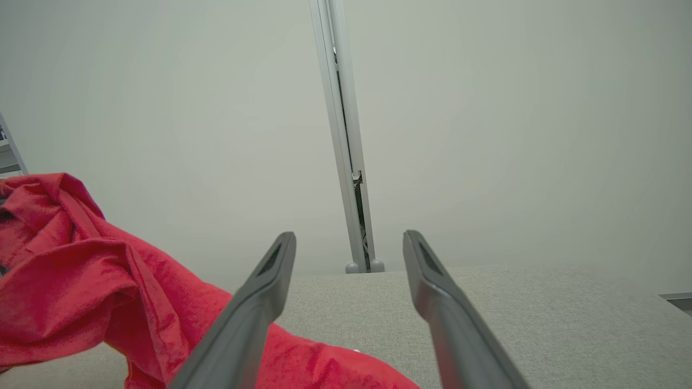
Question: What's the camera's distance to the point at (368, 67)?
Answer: 0.606 metres

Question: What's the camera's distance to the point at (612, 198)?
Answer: 0.611 metres

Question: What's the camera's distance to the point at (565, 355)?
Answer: 0.248 metres

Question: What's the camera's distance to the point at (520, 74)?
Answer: 0.569 metres

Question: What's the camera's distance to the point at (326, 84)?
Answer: 0.625 metres

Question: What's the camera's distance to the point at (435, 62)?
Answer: 0.585 metres

